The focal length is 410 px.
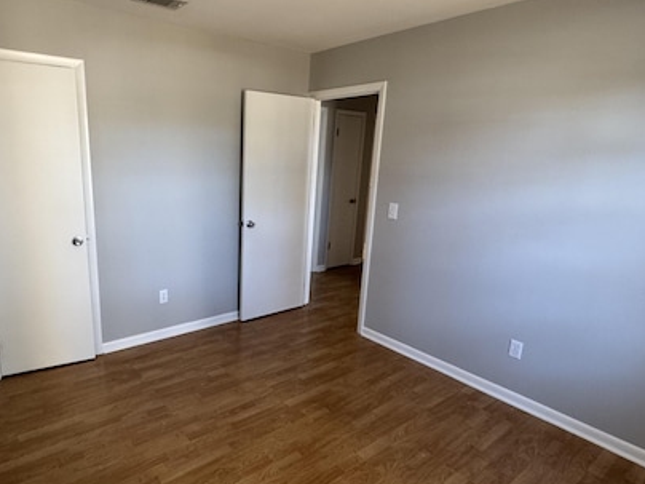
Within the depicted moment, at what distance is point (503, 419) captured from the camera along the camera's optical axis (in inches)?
104

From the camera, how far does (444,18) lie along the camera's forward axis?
2.88 metres

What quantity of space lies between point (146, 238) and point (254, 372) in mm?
1277

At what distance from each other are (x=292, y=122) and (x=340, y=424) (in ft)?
8.05

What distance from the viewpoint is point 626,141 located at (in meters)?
2.33

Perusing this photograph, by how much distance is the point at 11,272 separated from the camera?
2310mm

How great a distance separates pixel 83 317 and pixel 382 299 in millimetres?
2282

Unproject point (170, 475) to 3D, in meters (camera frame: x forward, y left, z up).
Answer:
(1.83, 0.73, -1.11)

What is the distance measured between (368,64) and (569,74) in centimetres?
138

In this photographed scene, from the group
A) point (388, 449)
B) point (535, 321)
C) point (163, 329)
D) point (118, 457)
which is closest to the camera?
point (118, 457)

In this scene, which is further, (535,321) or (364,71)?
(364,71)

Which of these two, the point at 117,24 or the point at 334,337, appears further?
the point at 334,337

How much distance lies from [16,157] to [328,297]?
3173 millimetres

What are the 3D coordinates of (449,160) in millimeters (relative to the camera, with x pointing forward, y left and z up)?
(2959, -800, 536)

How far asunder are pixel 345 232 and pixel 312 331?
7.62ft

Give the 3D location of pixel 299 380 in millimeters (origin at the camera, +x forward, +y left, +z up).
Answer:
(2788, 186, -949)

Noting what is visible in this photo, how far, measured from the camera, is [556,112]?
8.30ft

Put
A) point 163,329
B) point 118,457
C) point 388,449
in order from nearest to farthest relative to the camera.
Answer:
point 118,457, point 388,449, point 163,329

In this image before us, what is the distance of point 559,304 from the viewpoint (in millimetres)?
2598

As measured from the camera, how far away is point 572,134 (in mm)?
2484

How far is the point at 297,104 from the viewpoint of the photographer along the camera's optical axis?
3626mm

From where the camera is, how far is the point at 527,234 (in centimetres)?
268
